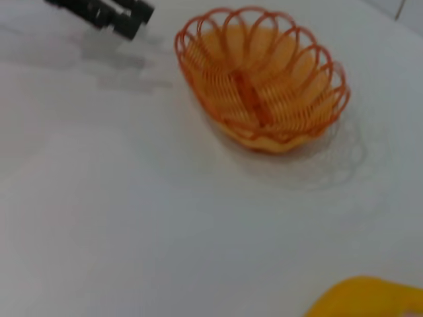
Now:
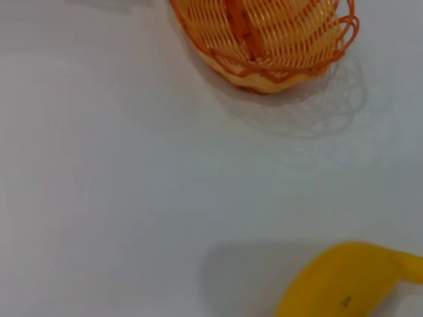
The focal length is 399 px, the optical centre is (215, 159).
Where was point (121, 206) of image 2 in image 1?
[151, 253]
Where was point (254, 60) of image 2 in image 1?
[263, 126]
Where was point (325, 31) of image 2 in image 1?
[323, 100]
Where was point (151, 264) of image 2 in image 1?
[178, 303]
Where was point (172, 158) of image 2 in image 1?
[195, 211]
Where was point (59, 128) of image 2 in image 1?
[99, 189]
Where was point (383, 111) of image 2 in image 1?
[382, 165]
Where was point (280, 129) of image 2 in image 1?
[289, 183]
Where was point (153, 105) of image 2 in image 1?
[178, 167]
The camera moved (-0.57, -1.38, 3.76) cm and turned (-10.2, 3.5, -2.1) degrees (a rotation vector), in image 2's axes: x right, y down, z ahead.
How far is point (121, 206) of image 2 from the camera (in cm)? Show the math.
In image 1: (151, 253)
Lens distortion: small
Corrected for the turn = (151, 253) rotated by (10.2, -3.5, 2.1) degrees = (126, 178)
Shift in y = 178 − 206 = -28 px
Pixels from centre = 178 − 159 = 19 px
Depth = (focal length × move down − pixels from centre × move ahead) / shift = (399 × (-1.38) − 19 × 3.76) / (-28) = (-550.62 − 71.44) / (-28) = -622.06 / (-28) = 22.2 cm
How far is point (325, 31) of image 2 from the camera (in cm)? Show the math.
In image 1: (323, 100)
Lens distortion: small
Corrected for the turn = (323, 100) rotated by (10.2, -3.5, 2.1) degrees = (305, 30)
Shift in x = 305 − 325 = -20 px
Pixels from centre = 305 − 215 = 90 px
Depth = (focal length × move right − pixels from centre × move ahead) / shift = (399 × (-0.57) − 90 × 3.76) / (-20) = (-227.43 − 338.4) / (-20) = -565.83 / (-20) = 28.3 cm
